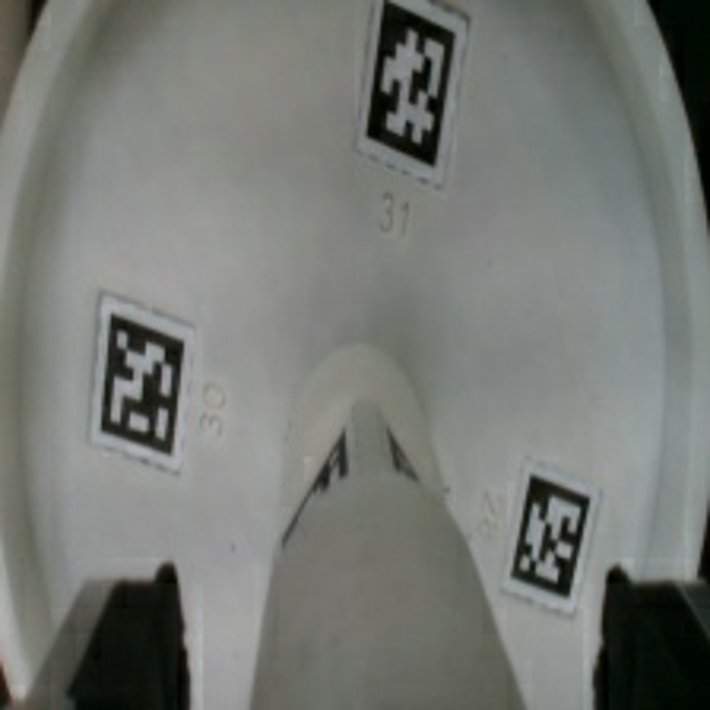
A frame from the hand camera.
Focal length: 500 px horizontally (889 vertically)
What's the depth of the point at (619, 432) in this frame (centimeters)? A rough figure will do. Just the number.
15
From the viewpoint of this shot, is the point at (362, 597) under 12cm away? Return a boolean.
true
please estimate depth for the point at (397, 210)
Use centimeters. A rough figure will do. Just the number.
14
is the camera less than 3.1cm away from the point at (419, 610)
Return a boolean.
false
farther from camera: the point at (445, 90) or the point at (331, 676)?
point at (445, 90)
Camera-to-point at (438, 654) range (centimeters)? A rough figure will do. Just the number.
6
